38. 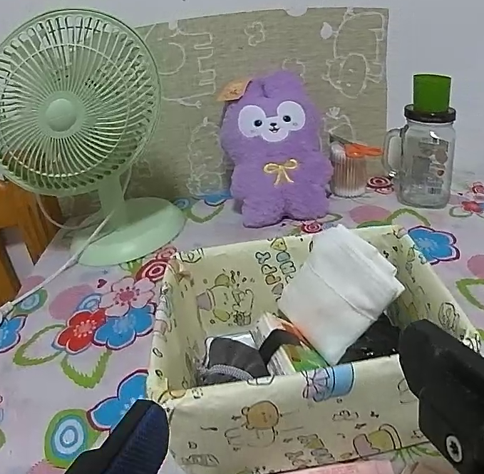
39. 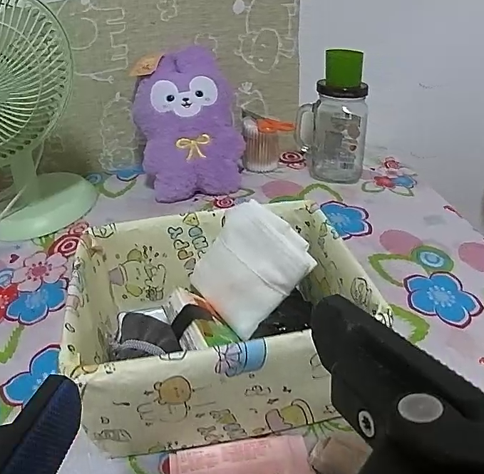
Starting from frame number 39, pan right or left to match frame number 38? left
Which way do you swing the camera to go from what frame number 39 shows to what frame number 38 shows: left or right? left
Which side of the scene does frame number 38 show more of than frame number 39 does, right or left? left
